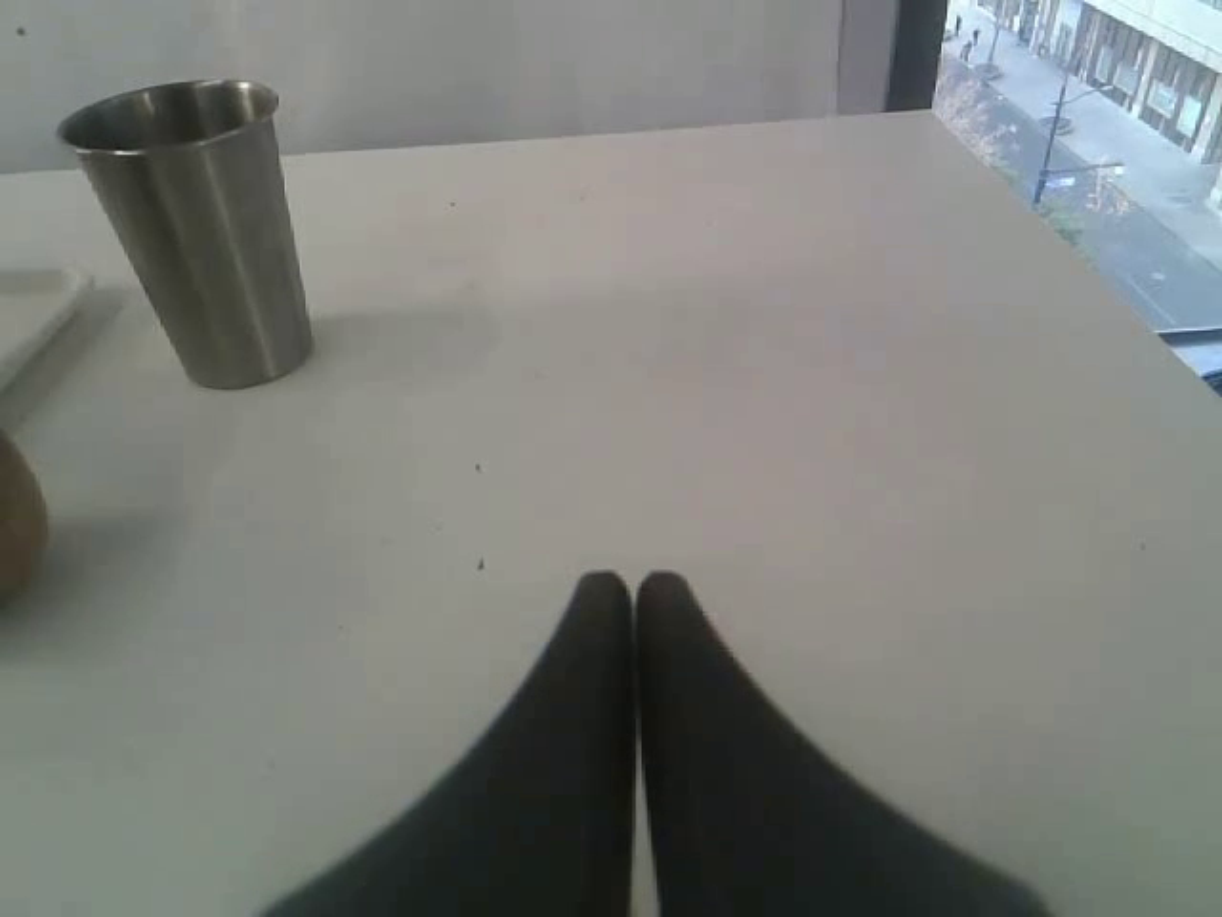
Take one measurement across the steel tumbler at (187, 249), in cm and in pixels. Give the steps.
Real span ≈ 13.4 cm
Edge pixels: (163, 84), (207, 387)
Span in the image = √((207 - 163)² + (387 - 84)²) = 306 px
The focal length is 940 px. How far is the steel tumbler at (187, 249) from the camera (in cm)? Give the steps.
Distance from the camera = focal length · real span / span in the image = 940 · 13.4 / 306 = 41.2 cm
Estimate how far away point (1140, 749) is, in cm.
26.7
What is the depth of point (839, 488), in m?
0.37
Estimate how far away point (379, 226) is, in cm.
59.3
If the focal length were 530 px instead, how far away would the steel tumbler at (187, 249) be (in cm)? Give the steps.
Distance from the camera = focal length · real span / span in the image = 530 · 13.4 / 306 = 23.2 cm
